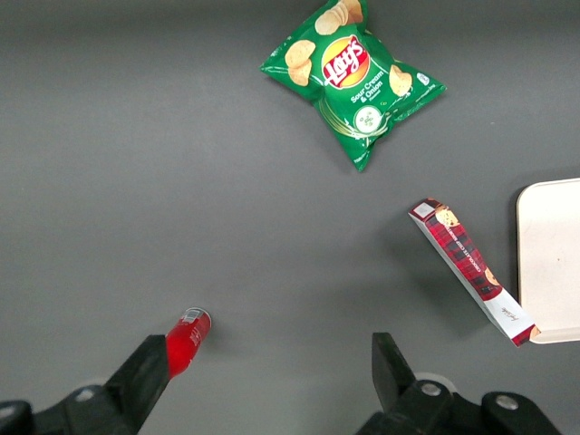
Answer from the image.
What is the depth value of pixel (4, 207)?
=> 56.9 centimeters
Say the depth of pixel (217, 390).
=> 61.4 centimeters
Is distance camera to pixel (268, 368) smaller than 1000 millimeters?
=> yes
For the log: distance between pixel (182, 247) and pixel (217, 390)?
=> 26.0 centimeters
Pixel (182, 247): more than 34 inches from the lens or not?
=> no
